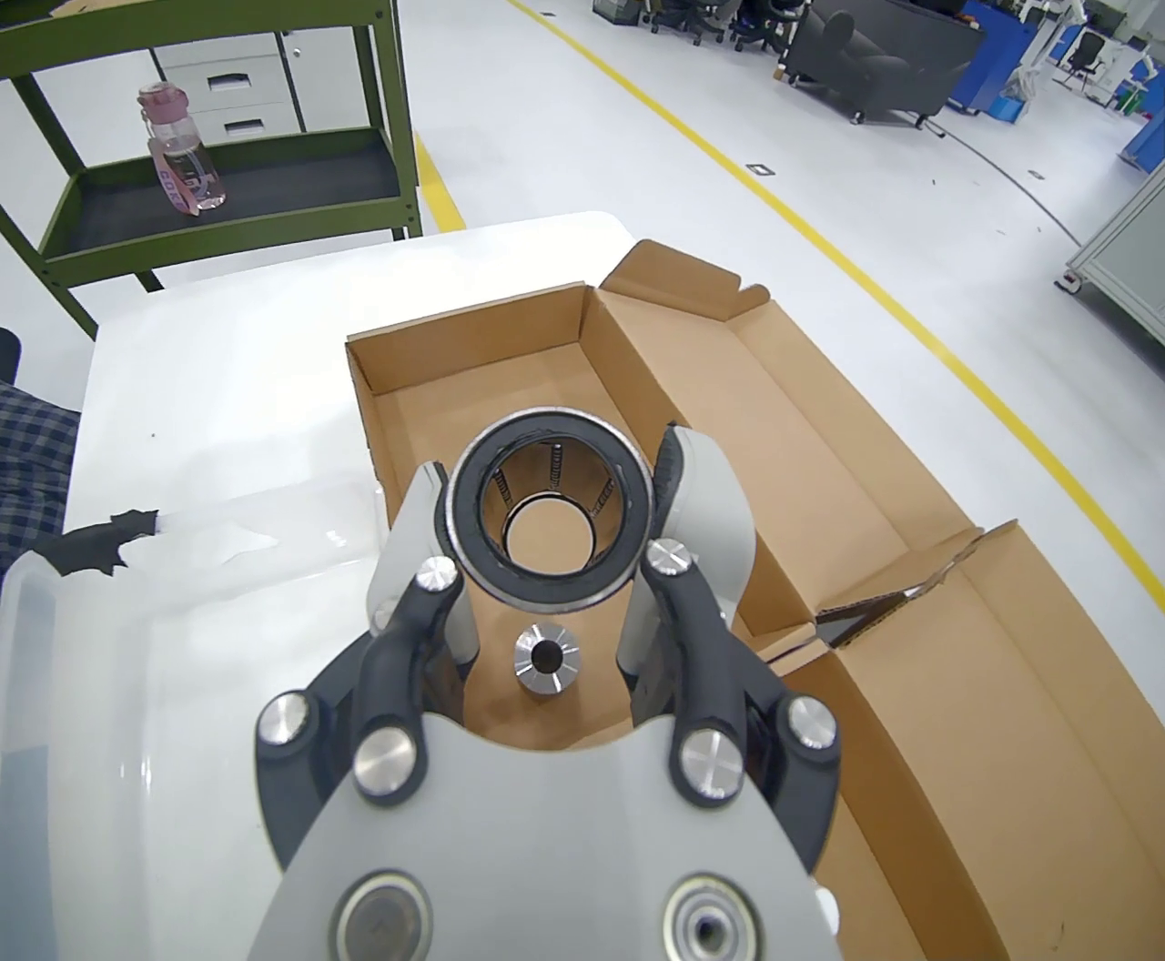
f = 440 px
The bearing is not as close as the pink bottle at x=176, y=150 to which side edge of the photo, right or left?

left

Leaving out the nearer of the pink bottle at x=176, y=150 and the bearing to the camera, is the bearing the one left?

no

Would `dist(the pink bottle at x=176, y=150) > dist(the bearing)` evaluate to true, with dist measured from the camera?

yes

